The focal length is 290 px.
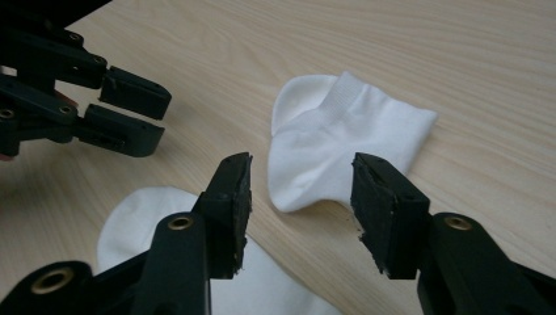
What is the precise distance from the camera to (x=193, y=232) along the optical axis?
0.065 m

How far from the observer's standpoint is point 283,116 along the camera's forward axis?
0.627 feet

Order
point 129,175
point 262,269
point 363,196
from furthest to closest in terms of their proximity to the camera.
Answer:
point 129,175, point 262,269, point 363,196

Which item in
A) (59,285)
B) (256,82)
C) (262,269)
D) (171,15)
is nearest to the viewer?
(59,285)

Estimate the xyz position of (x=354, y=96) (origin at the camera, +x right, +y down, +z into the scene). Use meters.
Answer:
(0.046, -0.036, 0.171)

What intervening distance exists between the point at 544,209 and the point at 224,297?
0.171 metres

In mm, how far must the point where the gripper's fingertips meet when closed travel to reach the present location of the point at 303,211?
60

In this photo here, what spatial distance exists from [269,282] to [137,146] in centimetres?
10.6

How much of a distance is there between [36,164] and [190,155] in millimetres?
133

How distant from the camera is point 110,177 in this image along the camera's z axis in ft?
0.673

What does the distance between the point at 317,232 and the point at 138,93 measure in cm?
14.2

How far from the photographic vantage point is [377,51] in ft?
0.758

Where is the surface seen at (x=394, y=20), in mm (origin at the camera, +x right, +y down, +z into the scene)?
(103, -120, 250)

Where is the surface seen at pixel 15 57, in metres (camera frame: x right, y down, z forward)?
(-0.144, -0.055, 0.156)

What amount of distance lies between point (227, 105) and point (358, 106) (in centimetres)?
10.4

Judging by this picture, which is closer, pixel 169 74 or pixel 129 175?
pixel 129 175

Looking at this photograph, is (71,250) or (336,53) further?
(336,53)

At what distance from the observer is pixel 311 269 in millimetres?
149

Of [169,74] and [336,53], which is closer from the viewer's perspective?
[336,53]

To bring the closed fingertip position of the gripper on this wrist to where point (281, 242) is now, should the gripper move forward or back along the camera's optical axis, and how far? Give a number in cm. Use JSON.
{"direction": "forward", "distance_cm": 4.7}

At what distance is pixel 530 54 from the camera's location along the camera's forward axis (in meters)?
0.204

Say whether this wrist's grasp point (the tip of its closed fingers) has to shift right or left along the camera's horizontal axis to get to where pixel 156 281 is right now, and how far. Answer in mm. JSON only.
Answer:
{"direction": "left", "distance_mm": 31}

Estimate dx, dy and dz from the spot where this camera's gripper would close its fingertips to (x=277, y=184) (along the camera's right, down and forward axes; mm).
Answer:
(-9, 9, 55)

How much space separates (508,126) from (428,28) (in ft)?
0.361

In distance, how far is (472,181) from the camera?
0.525 feet

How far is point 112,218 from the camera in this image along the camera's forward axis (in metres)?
0.181

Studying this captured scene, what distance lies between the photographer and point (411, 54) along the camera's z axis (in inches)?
8.80
